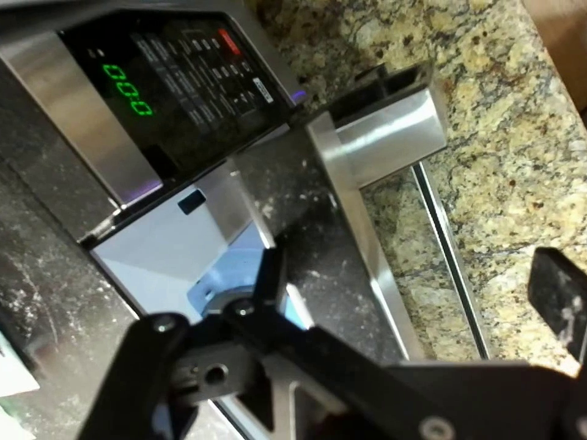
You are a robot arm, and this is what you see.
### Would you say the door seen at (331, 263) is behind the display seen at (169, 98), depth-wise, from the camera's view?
No.

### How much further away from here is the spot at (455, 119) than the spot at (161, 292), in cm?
About 18.6 centimetres.

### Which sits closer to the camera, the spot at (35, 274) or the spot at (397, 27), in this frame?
The spot at (35, 274).

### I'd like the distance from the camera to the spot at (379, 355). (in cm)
About 17.6 centimetres.

